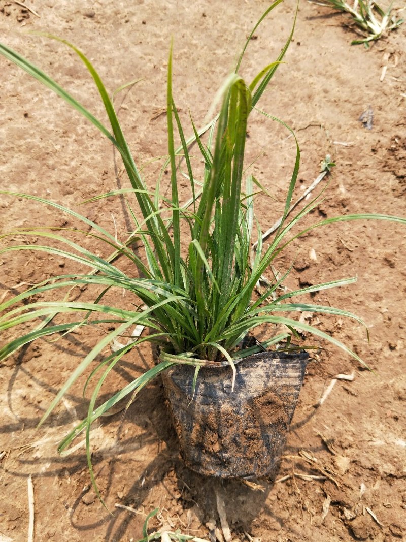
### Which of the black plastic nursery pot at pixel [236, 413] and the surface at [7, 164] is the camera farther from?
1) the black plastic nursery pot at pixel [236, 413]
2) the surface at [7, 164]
2

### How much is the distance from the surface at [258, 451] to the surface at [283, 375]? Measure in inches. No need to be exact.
3 inches

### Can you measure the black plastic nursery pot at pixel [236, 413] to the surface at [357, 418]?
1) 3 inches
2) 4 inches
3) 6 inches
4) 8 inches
3

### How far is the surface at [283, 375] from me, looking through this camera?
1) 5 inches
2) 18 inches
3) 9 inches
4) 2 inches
2

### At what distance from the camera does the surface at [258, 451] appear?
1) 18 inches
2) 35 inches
1

